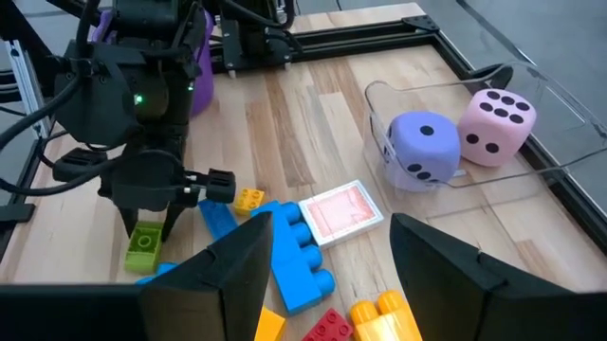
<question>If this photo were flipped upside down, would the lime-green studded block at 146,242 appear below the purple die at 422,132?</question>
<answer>no</answer>
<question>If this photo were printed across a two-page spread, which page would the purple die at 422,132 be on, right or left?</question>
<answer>right</answer>
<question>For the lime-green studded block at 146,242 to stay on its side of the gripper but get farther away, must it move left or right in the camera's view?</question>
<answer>left</answer>
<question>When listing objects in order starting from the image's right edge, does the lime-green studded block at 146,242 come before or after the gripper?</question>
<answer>after</answer>
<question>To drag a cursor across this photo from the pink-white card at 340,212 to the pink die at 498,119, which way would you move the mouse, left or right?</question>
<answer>right</answer>
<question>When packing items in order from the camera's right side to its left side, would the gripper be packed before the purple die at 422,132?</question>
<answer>no</answer>
